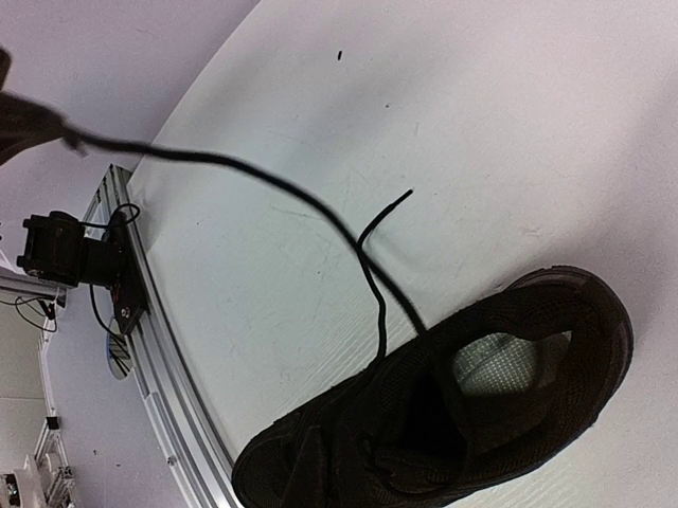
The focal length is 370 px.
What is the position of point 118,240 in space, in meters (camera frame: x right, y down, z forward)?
(-0.311, -0.021, 0.472)

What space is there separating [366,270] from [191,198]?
260 mm

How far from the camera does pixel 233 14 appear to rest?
1.527ft

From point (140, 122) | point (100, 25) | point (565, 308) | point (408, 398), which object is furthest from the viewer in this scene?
point (140, 122)

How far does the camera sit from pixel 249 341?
12.65 inches

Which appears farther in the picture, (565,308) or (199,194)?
(199,194)

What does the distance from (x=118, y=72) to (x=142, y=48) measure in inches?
2.01

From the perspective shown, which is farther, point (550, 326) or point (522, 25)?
point (522, 25)

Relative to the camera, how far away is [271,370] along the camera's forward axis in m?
0.301

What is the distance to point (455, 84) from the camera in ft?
0.849

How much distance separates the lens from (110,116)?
1.557 ft

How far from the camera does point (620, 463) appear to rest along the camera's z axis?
14.6 centimetres

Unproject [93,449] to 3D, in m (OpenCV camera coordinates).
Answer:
(-0.395, 0.323, 0.458)

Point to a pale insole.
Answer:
(493, 360)

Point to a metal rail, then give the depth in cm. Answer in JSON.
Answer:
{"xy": [159, 349], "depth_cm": 38.5}

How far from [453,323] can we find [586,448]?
5.36 inches

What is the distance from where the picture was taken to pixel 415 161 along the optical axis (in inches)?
10.46

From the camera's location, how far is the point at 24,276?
0.558 meters

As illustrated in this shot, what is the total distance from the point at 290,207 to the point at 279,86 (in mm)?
155
